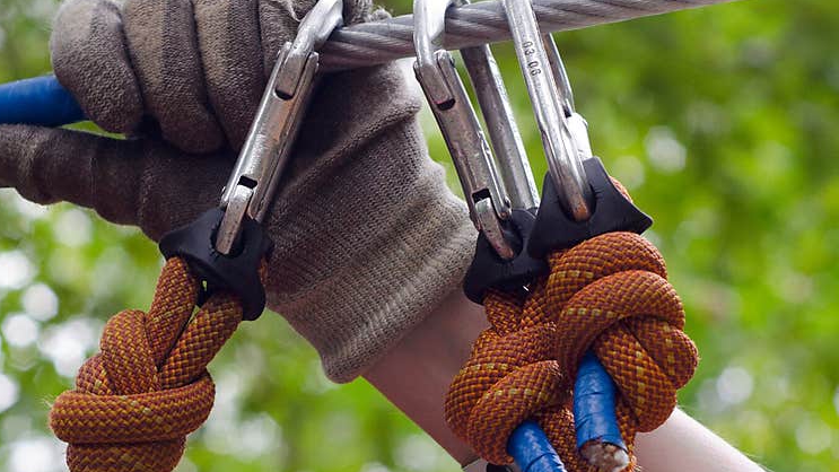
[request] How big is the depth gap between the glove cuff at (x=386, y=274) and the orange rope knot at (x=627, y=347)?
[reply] Around 11.4 cm, I think.
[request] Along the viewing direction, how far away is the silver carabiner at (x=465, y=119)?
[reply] 50.2 cm.
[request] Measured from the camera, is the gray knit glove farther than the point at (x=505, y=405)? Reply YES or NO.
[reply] YES
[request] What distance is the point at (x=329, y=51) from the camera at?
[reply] I'd say 53.5 cm.
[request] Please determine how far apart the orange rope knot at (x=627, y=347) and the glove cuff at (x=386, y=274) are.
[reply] It's about 13.1 cm.
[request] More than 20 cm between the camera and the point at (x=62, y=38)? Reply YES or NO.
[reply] YES
